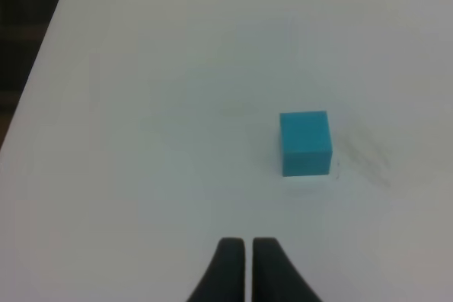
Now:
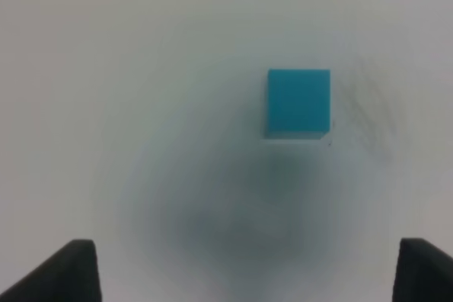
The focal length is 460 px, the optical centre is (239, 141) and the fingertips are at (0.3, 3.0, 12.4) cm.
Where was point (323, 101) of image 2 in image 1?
[325, 130]
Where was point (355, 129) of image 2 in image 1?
[356, 166]
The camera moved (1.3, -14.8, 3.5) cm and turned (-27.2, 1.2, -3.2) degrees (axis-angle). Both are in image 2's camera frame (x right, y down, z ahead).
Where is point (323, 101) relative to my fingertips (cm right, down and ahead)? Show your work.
Match in image 1: (325, 130)
Lens distortion: small
Without the rotation = (325, 130) rotated by (27.2, -1.2, 3.2) degrees = (333, -103)
Shift in y = -103 − 101 = -204 px
Pixels from centre = -103 − 141 = -244 px
Depth = (focal length × move down − pixels from centre × move ahead) / shift = (460 × (-14.8) − (-244) × 3.5) / (-204) = (-6808 − (-854)) / (-204) = -5954 / (-204) = 29.2 cm
Right of the camera = (x − centre x) × depth / focal length = (323 − 239) × 29.2 / 460 = 5.3 cm
Down from the camera = (y − centre y) × depth / focal length = (101 − 141) × 29.2 / 460 = -2.5 cm
From the fingertips = (right, down, depth) − fingertips = (5.3, -2.5, 29.2) − (0.3, 3.0, 12.4) = (5.0, -5.5, 16.8) cm
Is that point where the fingertips would close? no
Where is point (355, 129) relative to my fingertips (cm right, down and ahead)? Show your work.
Match in image 1: (356, 166)
Lens distortion: small
Without the rotation = (356, 166) rotated by (27.2, -1.2, 3.2) degrees = (360, -57)
Shift in y = -57 − 129 = -186 px
Pixels from centre = -57 − 141 = -198 px
Depth = (focal length × move down − pixels from centre × move ahead) / shift = (460 × (-14.8) − (-198) × 3.5) / (-186) = (-6808 − (-693)) / (-186) = -6115 / (-186) = 32.9 cm
Right of the camera = (x − centre x) × depth / focal length = (355 − 239) × 32.9 / 460 = 8.3 cm
Down from the camera = (y − centre y) × depth / focal length = (129 − 141) × 32.9 / 460 = -0.9 cm
From the fingertips = (right, down, depth) − fingertips = (8.3, -0.9, 32.9) − (0.3, 3.0, 12.4) = (8.0, -3.9, 20.5) cm
Is that point where the fingertips would close? no
